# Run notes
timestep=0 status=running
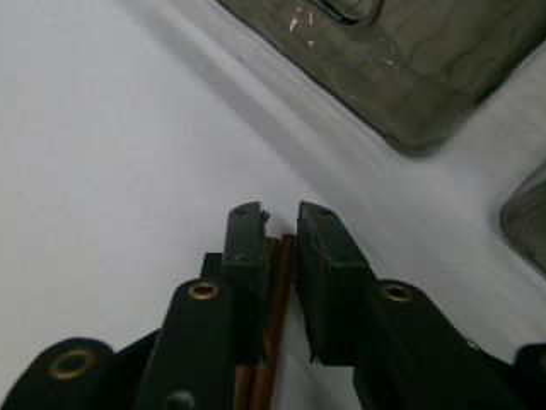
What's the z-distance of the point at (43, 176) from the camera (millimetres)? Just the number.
118

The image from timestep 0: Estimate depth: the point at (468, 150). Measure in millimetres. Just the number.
128

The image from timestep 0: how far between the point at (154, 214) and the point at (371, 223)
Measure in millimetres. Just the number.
68

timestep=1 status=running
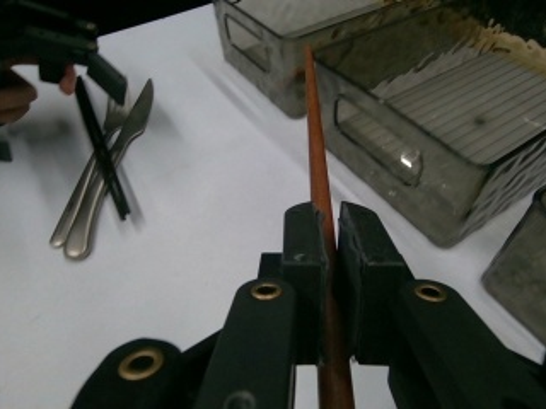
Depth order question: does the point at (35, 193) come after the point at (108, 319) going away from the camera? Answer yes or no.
Yes.

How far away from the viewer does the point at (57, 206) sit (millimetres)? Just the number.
301

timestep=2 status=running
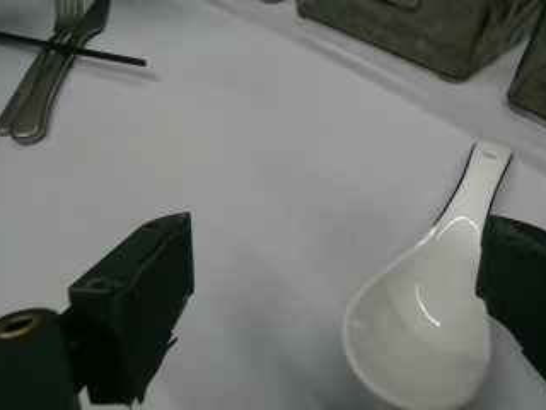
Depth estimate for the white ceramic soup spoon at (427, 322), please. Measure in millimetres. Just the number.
113

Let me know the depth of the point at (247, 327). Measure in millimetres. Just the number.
133

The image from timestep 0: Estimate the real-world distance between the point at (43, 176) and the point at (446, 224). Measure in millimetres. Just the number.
131

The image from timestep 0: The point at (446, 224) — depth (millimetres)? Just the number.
119

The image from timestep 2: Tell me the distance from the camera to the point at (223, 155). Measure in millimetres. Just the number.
194

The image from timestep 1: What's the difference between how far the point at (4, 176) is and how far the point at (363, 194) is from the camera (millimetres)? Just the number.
55

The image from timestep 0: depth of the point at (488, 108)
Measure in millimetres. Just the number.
134

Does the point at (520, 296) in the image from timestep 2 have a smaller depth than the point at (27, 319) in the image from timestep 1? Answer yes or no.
Yes.

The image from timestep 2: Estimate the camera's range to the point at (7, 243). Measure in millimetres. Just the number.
176

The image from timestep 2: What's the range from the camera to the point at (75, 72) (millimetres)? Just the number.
272

